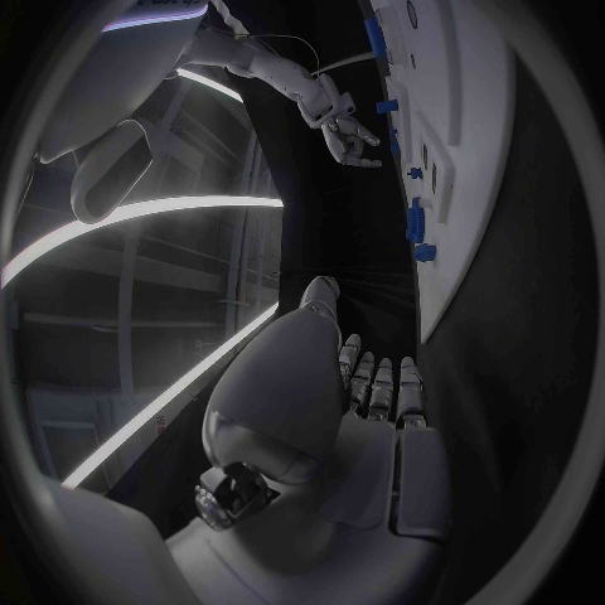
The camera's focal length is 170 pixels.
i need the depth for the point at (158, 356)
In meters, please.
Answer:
1.39m.
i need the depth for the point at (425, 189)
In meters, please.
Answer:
0.16m.
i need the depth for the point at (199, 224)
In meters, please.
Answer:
1.79m.
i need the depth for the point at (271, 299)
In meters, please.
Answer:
2.60m.
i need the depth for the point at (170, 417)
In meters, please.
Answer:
1.36m.
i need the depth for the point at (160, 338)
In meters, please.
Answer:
1.42m.
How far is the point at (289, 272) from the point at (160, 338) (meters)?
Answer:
1.46m.
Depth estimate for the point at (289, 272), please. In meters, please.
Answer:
1.40m.
